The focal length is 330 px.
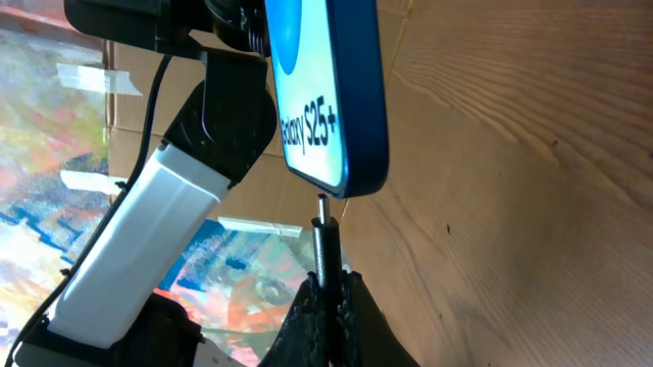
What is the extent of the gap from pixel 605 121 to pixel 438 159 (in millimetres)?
249

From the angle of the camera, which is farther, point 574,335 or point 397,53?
point 397,53

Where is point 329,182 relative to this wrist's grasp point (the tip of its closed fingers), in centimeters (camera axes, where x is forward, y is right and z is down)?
(-3.3, 0.1, -3.5)

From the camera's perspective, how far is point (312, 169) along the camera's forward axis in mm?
74

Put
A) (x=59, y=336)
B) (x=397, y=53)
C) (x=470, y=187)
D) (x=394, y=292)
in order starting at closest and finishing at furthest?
1. (x=59, y=336)
2. (x=470, y=187)
3. (x=394, y=292)
4. (x=397, y=53)

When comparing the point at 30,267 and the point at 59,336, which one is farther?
the point at 30,267

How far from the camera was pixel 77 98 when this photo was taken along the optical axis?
2.461 ft

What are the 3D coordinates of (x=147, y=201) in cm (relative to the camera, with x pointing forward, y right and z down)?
(21.5, -11.5, 1.3)

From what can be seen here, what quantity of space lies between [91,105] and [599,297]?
94.8cm

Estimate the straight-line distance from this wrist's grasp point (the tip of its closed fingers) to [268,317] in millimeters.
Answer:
1146

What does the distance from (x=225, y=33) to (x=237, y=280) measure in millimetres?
962

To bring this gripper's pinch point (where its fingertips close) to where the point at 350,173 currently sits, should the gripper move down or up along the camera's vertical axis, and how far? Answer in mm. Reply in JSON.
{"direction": "up", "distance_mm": 36}

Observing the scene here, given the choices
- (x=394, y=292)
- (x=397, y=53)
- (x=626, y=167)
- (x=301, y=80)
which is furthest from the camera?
(x=397, y=53)

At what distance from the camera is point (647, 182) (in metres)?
0.249

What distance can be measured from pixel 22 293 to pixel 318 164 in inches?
51.45

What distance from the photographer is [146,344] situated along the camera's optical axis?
309 millimetres

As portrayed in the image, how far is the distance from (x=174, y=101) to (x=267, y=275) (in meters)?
0.590

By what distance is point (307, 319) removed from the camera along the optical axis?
6.8 cm

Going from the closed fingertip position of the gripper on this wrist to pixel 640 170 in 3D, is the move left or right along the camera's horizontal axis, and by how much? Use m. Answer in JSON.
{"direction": "right", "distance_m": 0.246}

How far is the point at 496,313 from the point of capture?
1.206 ft

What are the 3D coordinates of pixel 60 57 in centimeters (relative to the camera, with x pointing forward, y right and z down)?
(70.8, -56.9, -26.9)

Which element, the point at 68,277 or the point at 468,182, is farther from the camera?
the point at 468,182

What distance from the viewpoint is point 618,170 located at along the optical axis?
269 mm

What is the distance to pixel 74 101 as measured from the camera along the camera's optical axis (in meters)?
0.753

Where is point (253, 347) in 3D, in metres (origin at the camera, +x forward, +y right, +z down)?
(1.200, -0.255, 0.603)

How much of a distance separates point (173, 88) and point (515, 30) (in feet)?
2.143

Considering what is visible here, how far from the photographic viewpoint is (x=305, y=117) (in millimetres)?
74
